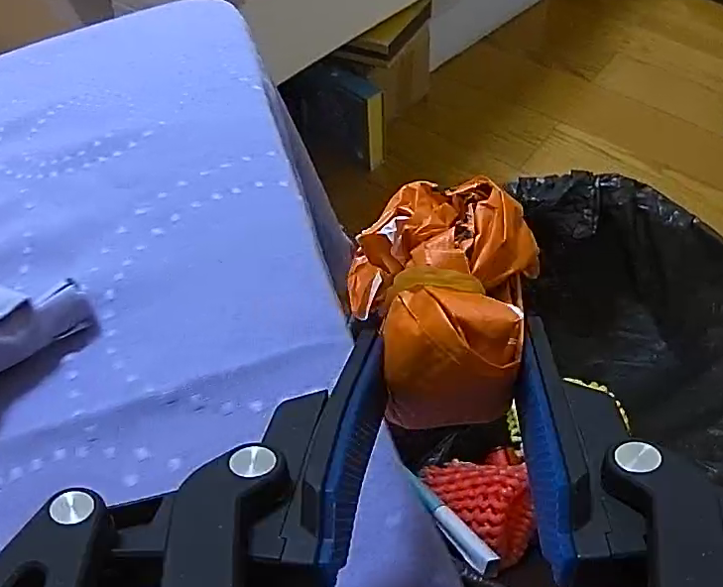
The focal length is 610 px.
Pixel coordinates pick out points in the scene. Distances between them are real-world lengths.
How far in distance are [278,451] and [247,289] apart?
102mm

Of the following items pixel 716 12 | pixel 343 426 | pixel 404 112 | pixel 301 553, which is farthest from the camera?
pixel 716 12

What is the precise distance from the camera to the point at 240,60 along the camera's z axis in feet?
0.868

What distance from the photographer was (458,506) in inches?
12.72

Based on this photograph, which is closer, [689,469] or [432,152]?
[689,469]

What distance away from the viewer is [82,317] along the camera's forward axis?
0.174m

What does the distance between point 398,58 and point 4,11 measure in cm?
86.0

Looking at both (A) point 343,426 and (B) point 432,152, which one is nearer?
(A) point 343,426

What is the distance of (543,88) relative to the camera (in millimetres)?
1227

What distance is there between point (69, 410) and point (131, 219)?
74 millimetres

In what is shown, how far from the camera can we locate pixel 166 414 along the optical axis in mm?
157

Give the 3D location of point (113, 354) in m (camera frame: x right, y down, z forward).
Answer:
(-0.074, 0.020, 0.170)

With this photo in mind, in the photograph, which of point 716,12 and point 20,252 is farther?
point 716,12

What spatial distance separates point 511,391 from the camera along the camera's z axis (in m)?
0.110

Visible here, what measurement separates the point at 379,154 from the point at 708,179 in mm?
642

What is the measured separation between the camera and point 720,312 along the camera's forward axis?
334mm

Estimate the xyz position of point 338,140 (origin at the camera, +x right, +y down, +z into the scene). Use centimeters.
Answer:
(-4.4, -27.8, 109.0)

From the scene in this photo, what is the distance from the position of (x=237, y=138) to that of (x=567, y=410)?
0.580 feet

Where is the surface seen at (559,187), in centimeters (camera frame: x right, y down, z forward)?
(12.3, -6.5, 36.2)

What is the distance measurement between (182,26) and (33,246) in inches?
6.18

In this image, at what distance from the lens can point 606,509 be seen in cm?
7.3

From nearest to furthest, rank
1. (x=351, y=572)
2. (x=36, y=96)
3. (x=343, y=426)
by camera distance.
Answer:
(x=343, y=426) < (x=351, y=572) < (x=36, y=96)

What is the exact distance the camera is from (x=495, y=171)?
106.9cm
